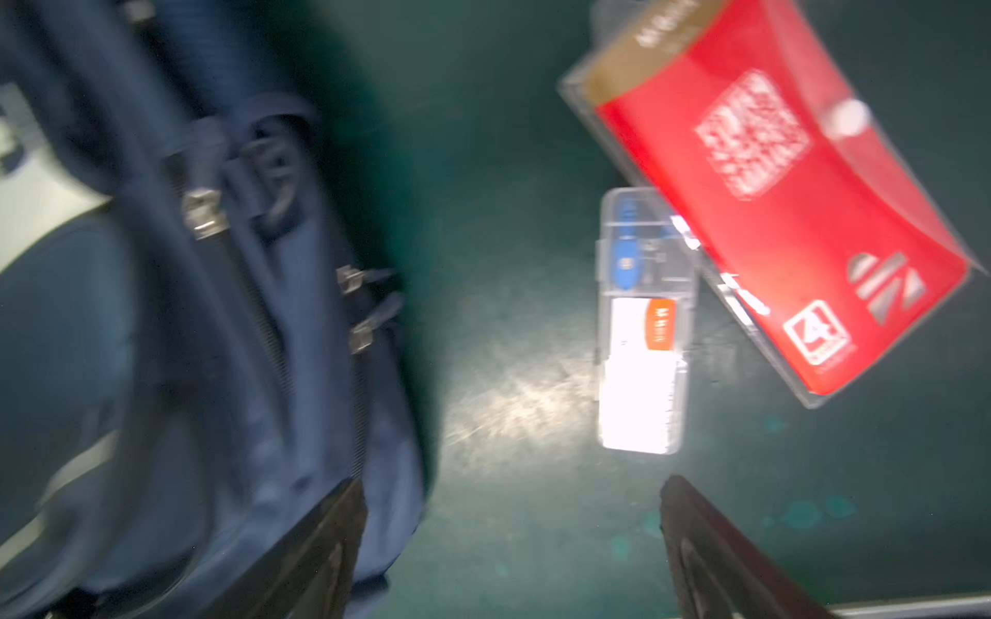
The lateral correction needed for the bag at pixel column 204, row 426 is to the left.
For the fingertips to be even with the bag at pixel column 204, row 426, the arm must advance 4.4 centimetres.
